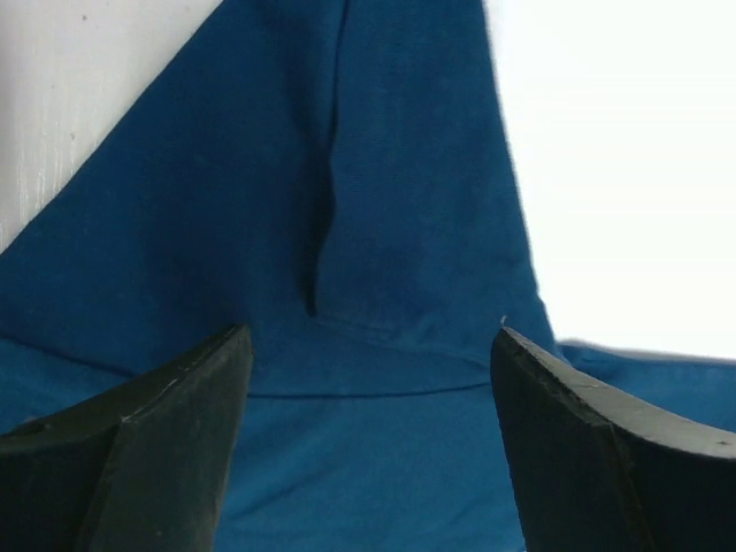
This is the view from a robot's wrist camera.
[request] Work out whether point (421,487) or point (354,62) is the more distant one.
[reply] Point (421,487).
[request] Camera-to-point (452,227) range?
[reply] 6.9 in.
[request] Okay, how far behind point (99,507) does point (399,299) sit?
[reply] 4.2 in.
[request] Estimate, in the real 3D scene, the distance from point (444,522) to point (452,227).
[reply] 5.6 in.
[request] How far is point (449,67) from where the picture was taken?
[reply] 6.1 in.
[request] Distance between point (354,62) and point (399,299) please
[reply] 3.1 in.
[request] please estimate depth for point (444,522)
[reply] 9.1 in.
